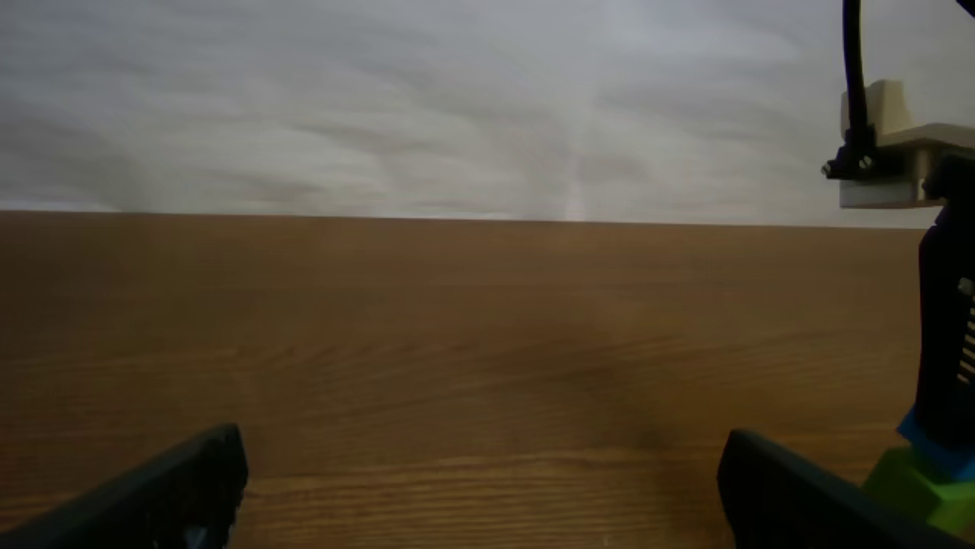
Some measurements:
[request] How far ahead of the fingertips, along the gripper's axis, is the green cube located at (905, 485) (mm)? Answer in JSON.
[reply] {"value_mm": 95}
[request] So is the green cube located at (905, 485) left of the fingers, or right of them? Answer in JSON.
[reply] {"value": "right"}
